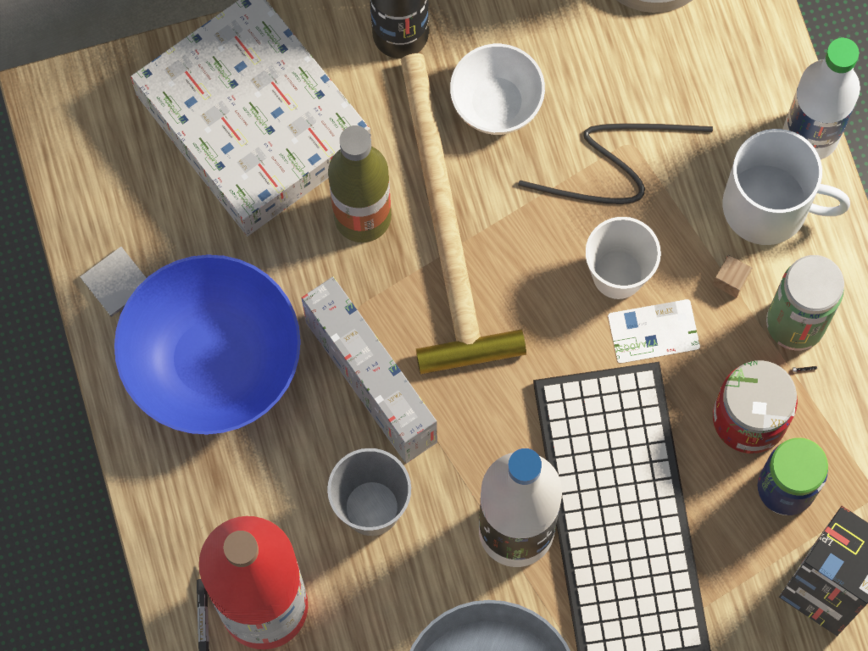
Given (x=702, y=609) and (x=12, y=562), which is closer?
(x=702, y=609)

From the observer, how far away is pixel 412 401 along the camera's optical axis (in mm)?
2568

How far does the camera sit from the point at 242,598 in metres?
2.362

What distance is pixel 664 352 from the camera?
8.786ft

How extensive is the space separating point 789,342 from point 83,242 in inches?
28.89

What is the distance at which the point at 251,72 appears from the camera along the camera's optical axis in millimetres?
2703

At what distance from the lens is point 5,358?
342.8cm

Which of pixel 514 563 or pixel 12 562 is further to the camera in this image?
pixel 12 562

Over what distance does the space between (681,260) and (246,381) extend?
1.526ft

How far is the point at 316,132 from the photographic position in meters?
2.685

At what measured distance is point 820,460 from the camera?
254.1 cm

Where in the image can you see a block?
(732, 276)

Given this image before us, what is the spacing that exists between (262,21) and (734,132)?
507 millimetres

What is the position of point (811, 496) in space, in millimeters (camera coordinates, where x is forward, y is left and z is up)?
(2552, -368, -167)

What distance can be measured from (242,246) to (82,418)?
2.519 feet

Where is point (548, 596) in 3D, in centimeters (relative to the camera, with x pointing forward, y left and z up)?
(261.2, -11.4, -27.0)

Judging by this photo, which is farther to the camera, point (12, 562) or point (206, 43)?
point (12, 562)

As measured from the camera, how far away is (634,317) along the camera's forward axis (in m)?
2.688
